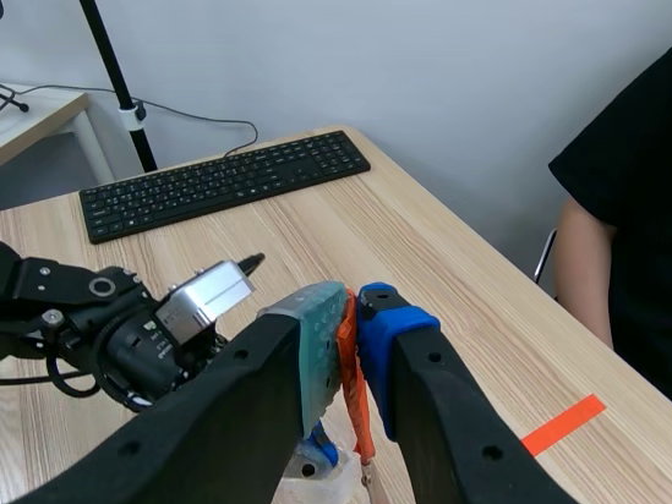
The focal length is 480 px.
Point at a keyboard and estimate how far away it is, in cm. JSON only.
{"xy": [222, 182], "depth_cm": 72.7}
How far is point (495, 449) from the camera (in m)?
0.067
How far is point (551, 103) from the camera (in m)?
0.811
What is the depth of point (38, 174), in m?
1.007
